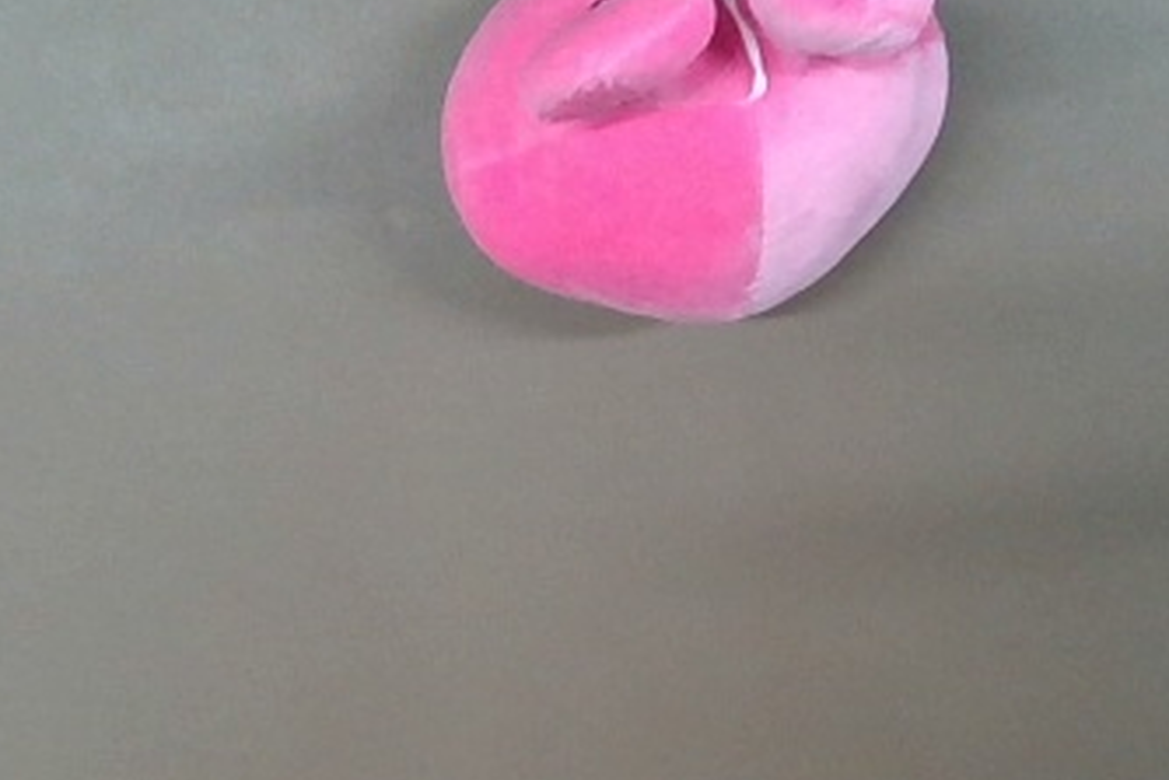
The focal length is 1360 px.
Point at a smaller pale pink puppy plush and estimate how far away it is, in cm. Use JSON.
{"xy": [701, 96], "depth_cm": 41.4}
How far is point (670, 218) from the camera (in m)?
0.444
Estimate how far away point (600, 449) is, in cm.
61.7
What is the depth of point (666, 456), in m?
0.617
